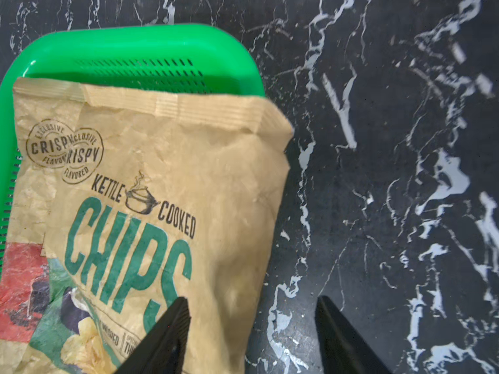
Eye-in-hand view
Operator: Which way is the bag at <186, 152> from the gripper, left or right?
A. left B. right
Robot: A. left
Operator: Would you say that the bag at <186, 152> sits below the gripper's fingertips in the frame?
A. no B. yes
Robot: A. no
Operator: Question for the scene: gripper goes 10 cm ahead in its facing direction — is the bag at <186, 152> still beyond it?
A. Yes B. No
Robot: B. No
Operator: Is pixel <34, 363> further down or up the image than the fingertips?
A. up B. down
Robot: B. down
